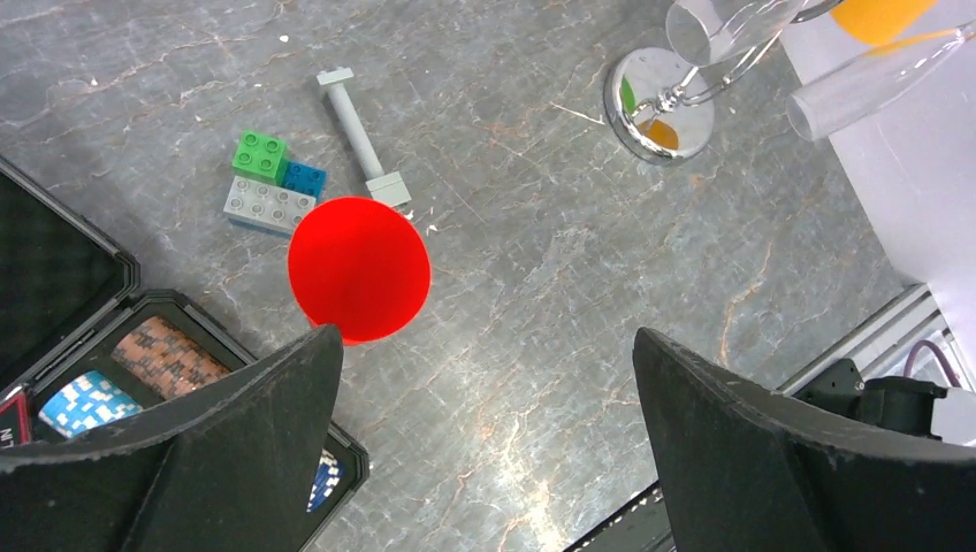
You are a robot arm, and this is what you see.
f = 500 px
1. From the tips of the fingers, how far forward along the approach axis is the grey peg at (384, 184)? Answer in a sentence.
For the fingertips to be even with the grey peg at (384, 184), the arm must advance 10.3 inches.
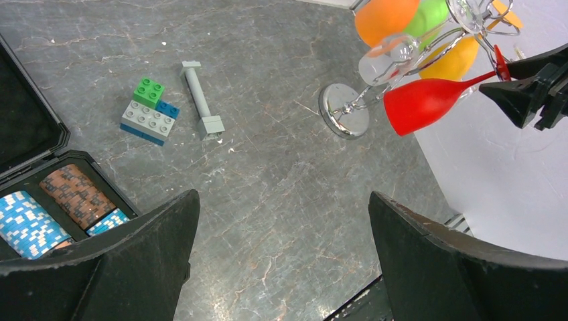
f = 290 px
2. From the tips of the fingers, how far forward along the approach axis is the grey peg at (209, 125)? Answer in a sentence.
For the fingertips to be even with the grey peg at (209, 125), the arm must advance 10.4 inches.
